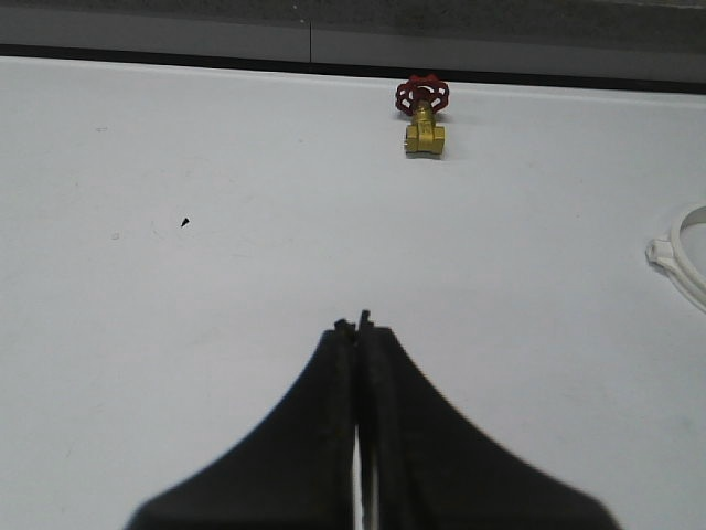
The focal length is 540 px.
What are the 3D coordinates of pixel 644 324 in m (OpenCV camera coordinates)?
(0.205, 0.059, 0.384)

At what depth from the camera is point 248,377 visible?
1.117 feet

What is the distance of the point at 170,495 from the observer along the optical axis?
0.202ft

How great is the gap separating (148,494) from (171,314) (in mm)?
116

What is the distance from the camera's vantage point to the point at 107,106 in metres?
0.52

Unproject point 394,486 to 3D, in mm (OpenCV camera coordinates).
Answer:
(5, 32, 70)

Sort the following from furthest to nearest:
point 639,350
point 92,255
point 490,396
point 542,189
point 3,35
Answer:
1. point 3,35
2. point 542,189
3. point 92,255
4. point 639,350
5. point 490,396

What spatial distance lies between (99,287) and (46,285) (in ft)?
0.12

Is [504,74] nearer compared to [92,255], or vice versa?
[92,255]

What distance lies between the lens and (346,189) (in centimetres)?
46.4

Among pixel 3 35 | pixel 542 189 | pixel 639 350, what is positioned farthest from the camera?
pixel 3 35

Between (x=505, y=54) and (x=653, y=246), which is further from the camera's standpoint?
(x=505, y=54)

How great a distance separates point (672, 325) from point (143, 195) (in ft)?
1.35

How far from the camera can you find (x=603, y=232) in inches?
17.53

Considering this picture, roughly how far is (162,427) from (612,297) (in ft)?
1.04

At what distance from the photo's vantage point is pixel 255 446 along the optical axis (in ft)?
0.25

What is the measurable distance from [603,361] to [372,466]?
31.8 centimetres

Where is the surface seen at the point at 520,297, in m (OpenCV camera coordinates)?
(0.121, 0.042, 0.395)

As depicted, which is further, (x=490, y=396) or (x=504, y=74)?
(x=504, y=74)

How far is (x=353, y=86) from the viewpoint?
57.1cm

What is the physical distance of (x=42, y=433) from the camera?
309mm

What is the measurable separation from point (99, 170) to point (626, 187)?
45.9 centimetres

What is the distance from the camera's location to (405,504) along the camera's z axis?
0.218ft
